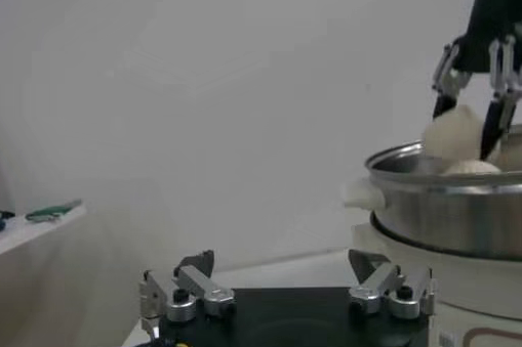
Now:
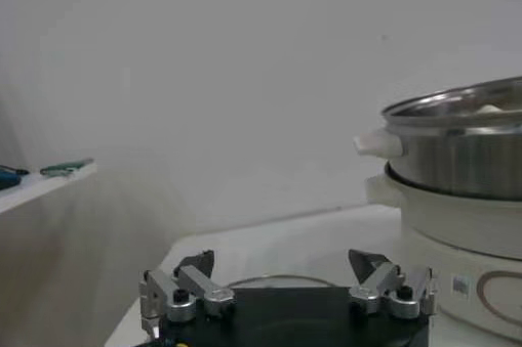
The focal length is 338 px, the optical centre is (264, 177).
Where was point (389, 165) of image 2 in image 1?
[374, 214]
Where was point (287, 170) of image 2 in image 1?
[276, 212]
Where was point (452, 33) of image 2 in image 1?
[433, 82]
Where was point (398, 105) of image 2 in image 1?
[381, 154]
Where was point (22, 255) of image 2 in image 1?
[1, 299]
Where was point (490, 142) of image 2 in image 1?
[470, 201]
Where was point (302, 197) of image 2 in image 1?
[291, 239]
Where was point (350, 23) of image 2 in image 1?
[336, 71]
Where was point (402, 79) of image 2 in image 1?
[387, 124]
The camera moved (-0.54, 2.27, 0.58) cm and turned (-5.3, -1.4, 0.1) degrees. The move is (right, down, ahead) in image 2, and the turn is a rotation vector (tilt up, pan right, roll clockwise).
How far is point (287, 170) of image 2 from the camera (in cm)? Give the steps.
In image 1: (276, 212)
Lens distortion: small
Corrected for the turn = (276, 212) rotated by (5.3, 1.4, -0.1) degrees = (284, 181)
Parallax in y = 181 - 170 = 11 px
Pixels from centre = 181 - 177 = 4 px
Depth = (focal length * move down - pixels from centre * move ahead) / parallax = (338 * 2.27 - 4 * 0.58) / 11 = (767.26 - 2.32) / 11 = 764.94 / 11 = 69.5 cm
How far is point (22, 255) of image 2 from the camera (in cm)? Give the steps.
In image 1: (1, 299)
Lens distortion: small
Corrected for the turn = (1, 299) rotated by (5.3, 1.4, -0.1) degrees = (21, 263)
Parallax in y = 263 - 255 = 8 px, too small to triangulate
Estimated depth ~ 78.4 cm
